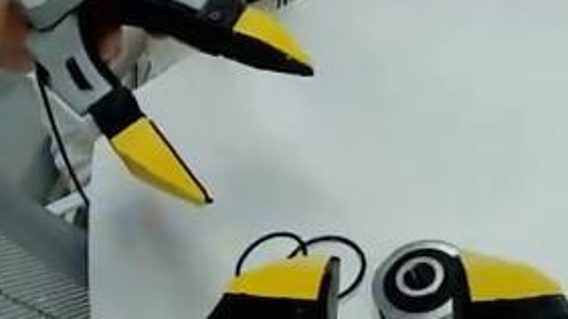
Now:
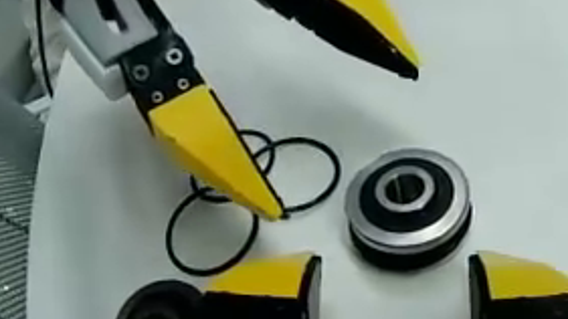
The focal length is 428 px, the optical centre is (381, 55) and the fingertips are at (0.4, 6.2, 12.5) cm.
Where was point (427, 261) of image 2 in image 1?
out of view
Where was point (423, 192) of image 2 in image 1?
[435, 278]
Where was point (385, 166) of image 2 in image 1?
[402, 258]
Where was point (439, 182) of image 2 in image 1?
[447, 268]
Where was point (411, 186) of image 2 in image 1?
[425, 273]
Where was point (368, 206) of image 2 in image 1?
[392, 293]
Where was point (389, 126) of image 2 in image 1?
[397, 208]
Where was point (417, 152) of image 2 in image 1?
[428, 242]
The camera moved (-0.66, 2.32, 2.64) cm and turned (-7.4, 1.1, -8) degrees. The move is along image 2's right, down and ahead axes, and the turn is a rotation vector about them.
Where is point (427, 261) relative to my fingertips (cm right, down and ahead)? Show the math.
In image 1: out of view, so can't triangulate
Estimated depth ≈ 12.5 cm
Right of the camera ≈ 1.5 cm
Down from the camera ≈ 6.6 cm
Offset = (right, down, depth) - fingertips = (1.5, 6.6, 12.5) - (0.4, 6.2, 12.5) = (1.1, 0.4, 0.0) cm
Would closing now pinch that exact spot? yes
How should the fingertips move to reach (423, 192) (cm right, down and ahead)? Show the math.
In image 1: (435, 278)
Lens distortion: noticeable, but triangulation still works here
With the camera's turn undone = (435, 278) rotated by (7.4, -1.1, 8) degrees = (398, 216)
Shift in x = 398 - 423 = -25 px
Pixels from centre = 398 - 381 = 17 px
Depth = (focal length * move right - pixels from centre * move ahead) / shift = (428 * (-0.66) - 17 * 2.64) / (-25) = (-282.48 - 44.88) / (-25) = -327.36 / (-25) = 13.1 cm
Right of the camera ≈ 1.3 cm
Down from the camera ≈ 4.4 cm
Offset = (right, down, depth) - fingertips = (1.3, 4.4, 13.1) - (0.4, 6.2, 12.5) = (0.9, -1.8, 0.6) cm
Would closing now pinch that exact spot? no
